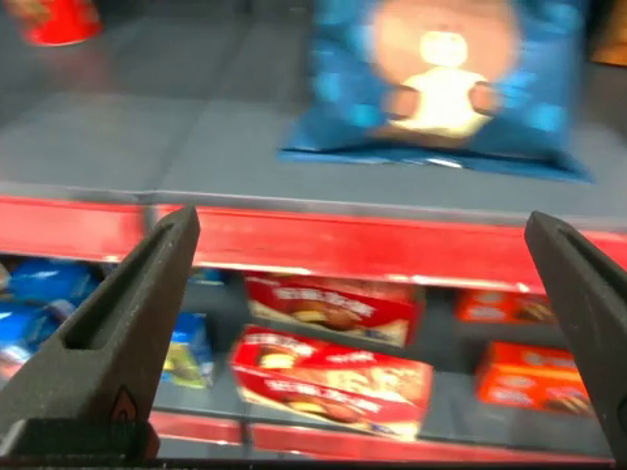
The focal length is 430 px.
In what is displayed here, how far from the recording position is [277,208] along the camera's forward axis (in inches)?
10.24

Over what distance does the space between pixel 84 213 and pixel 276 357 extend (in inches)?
11.82

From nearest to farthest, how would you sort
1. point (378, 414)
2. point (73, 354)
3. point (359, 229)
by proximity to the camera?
point (73, 354) < point (359, 229) < point (378, 414)

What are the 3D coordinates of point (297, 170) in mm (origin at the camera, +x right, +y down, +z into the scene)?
(-10, -41, 276)

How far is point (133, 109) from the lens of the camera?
334mm

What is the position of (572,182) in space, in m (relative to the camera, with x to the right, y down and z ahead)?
(0.165, -0.034, 0.262)

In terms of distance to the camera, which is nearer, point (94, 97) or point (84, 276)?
point (94, 97)

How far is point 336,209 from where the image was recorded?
10.10 inches

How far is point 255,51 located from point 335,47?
0.545 ft

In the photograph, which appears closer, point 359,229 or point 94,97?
point 359,229

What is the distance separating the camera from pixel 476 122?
241 mm

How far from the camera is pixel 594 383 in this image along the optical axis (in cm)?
8.8

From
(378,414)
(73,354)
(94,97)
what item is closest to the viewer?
(73,354)

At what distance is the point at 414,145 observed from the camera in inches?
10.51

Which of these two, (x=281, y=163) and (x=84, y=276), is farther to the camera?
(x=84, y=276)

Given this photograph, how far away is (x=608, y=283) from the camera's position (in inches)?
3.58

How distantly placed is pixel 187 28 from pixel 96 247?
252 mm

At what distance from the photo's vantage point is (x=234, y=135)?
1.000 feet

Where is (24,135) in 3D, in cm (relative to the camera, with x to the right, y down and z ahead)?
(-20.7, -7.2, 31.7)

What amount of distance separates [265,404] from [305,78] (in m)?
0.41

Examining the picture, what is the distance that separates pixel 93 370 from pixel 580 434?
2.064 ft

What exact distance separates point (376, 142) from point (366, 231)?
59mm

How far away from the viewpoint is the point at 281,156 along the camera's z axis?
0.28 m
